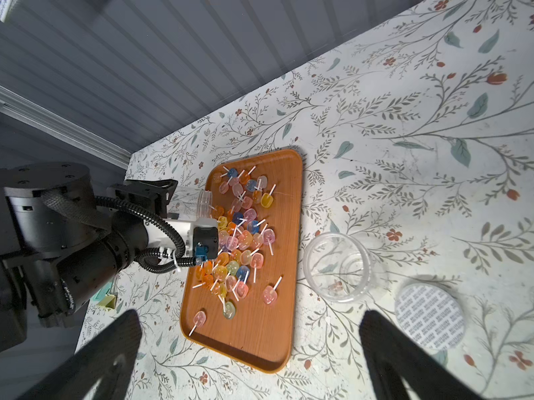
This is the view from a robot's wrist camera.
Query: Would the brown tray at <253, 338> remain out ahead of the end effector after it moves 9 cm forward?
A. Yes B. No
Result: A.
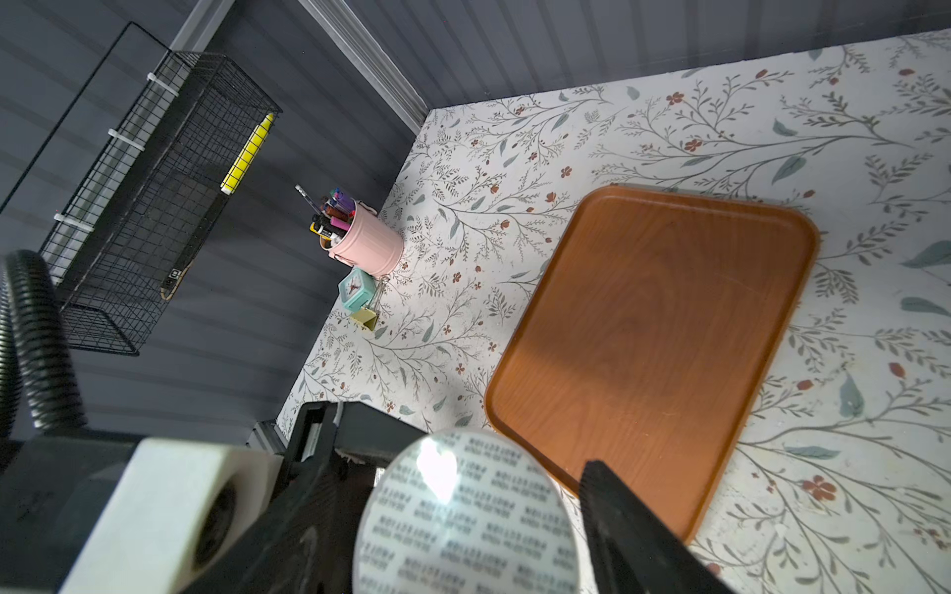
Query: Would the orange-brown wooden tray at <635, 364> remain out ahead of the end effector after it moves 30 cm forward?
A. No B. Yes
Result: A.
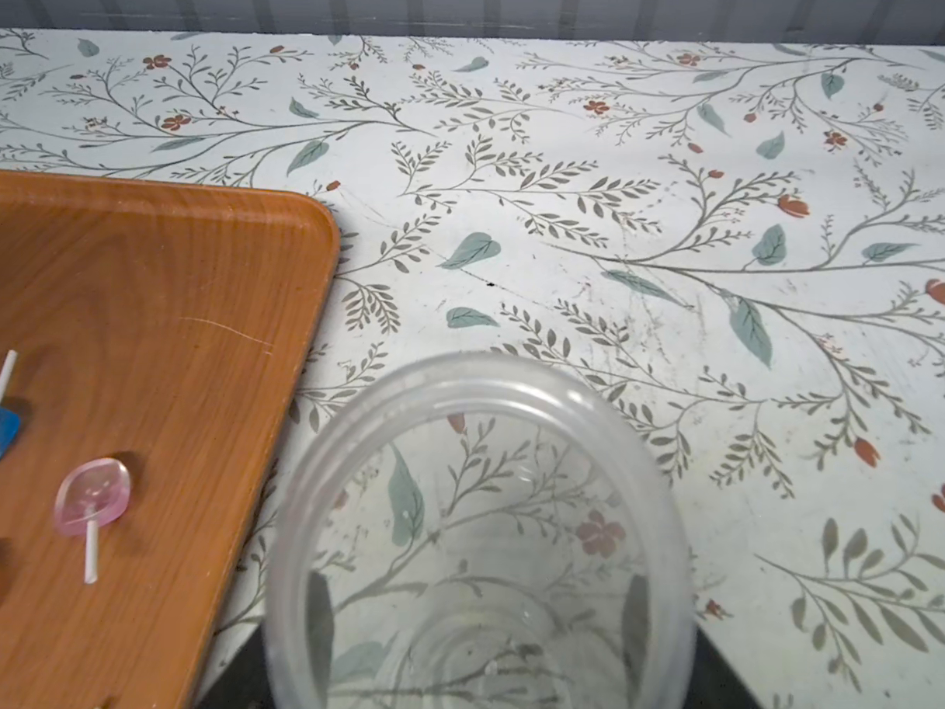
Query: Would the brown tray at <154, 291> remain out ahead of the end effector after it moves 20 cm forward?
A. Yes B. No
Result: B.
